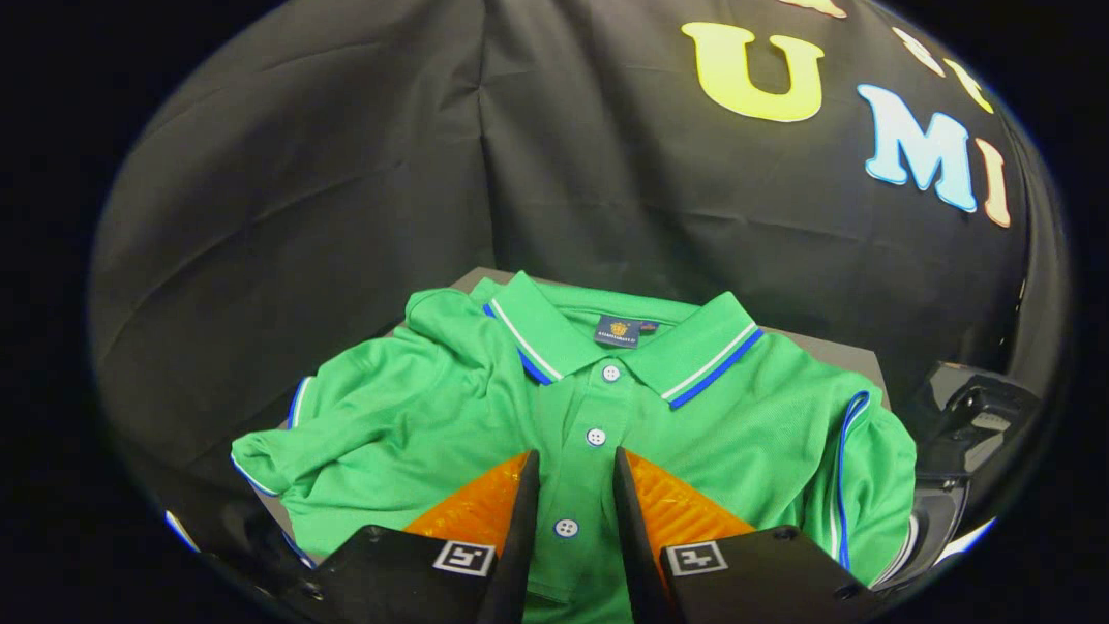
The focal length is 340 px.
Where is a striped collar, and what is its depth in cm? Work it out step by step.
Location: (702, 339)
Edge pixels: (508, 330), (743, 354)
Apparent size = √((743 - 508)² + (354 - 330)²) = 236 px
True size ≈ 14.8 cm
Distance from the camera = focal length × true size / apparent size = 340 × 14.8 / 236 = 21.3 cm
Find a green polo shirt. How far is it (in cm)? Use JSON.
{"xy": [490, 383], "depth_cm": 18.3}
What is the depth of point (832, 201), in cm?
54.8
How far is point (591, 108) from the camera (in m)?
0.583
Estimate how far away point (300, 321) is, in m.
0.464
